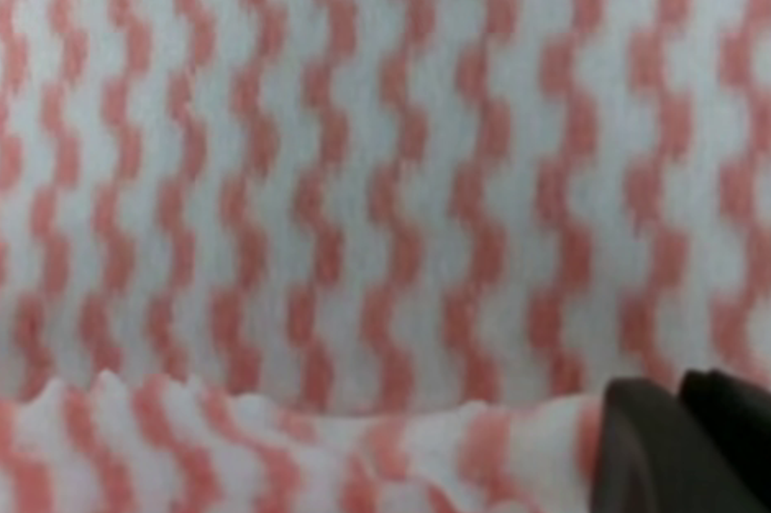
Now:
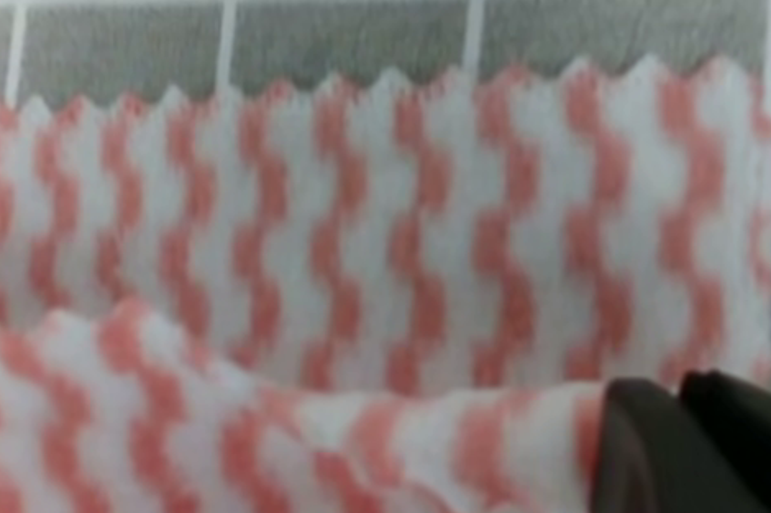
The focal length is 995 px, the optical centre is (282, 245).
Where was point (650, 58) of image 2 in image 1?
out of view
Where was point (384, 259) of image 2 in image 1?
[451, 88]
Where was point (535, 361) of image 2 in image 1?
[596, 176]
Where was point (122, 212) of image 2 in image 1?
[194, 53]
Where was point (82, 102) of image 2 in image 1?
out of view
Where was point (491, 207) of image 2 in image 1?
[556, 36]
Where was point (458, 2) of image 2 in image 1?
out of view
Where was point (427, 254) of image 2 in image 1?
[493, 82]
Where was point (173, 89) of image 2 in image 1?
out of view
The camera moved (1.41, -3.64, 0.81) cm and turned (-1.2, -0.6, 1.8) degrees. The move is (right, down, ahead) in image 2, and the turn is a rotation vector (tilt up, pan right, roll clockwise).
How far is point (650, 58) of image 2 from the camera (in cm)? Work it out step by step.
Match in image 1: out of view, so can't triangulate
Estimated depth ≈ 16.5 cm
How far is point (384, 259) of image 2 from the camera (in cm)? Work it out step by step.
Match in image 1: (451, 88)
Lens distortion: small
With the camera's turn undone = (451, 88) rotated by (1.2, 0.6, -1.8) degrees = (457, 61)
Shift in y = 61 - 259 = -198 px
Pixels from centre = 61 - 245 = -184 px
Depth = (focal length × move down - pixels from centre × move ahead) / shift = (995 × (-3.64) - (-184) × 0.81) / (-198) = (-3621.8 - (-149.04)) / (-198) = -3472.76 / (-198) = 17.5 cm
